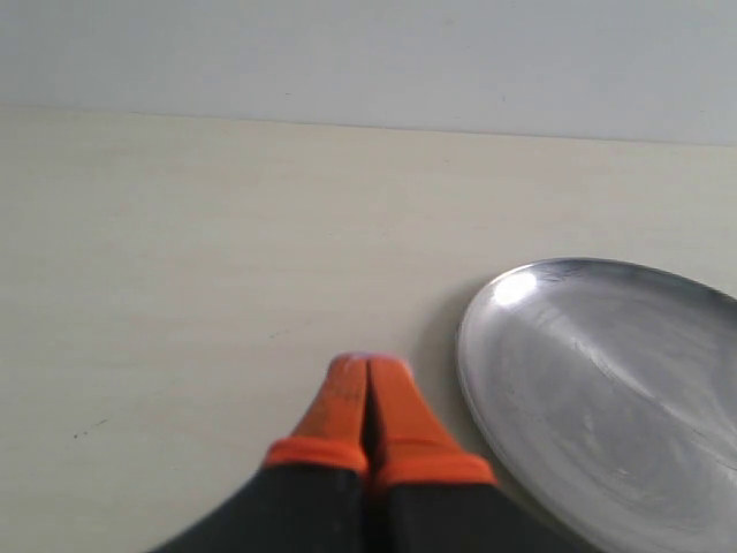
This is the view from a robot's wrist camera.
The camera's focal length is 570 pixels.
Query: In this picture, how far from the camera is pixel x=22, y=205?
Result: 46.9 cm
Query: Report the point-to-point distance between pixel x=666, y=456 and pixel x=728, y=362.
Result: 10.9 cm
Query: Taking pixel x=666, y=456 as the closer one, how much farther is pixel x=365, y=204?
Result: 19.5 cm
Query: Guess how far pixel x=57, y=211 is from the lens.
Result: 46.7 cm
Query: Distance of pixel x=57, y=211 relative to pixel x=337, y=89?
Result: 31.6 cm
